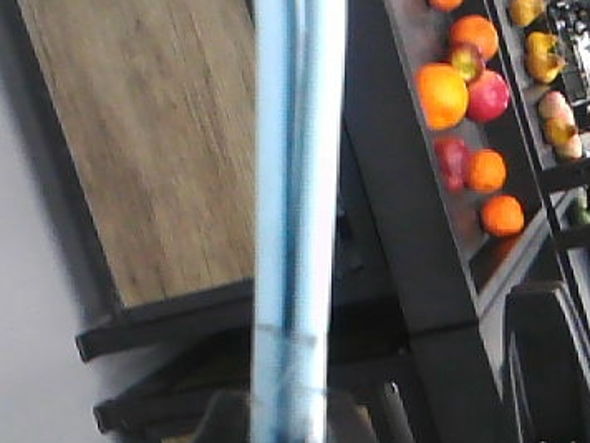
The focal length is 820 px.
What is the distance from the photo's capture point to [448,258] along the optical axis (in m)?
1.07

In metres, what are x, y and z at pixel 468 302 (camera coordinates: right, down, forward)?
(0.226, 0.106, 1.068)

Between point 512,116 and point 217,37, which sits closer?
point 217,37

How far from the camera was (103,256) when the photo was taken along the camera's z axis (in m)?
1.41

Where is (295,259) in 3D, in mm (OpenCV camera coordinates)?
(0, 4, 96)

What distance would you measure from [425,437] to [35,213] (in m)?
0.80

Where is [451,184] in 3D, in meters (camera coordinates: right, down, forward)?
(0.234, -0.055, 1.228)

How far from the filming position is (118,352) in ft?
4.82

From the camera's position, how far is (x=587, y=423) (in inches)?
13.69

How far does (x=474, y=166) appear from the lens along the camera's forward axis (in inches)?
54.69

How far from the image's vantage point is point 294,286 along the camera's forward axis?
9.6cm

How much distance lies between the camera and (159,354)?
5.069ft

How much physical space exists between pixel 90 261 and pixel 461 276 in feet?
2.22

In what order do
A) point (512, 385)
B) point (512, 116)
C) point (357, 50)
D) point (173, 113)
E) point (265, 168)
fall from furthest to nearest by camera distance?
point (512, 116)
point (173, 113)
point (357, 50)
point (512, 385)
point (265, 168)

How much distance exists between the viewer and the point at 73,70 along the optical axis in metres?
1.35

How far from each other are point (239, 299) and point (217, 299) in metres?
0.04

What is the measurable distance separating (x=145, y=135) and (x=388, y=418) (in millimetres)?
590

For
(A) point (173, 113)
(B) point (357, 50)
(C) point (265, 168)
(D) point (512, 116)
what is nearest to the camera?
(C) point (265, 168)

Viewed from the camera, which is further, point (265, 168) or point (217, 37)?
point (217, 37)

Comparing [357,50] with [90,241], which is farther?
[90,241]

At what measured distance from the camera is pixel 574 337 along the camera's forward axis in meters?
0.36

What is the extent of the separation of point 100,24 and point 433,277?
66.9 cm

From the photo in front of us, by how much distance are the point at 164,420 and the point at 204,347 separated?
0.542 feet
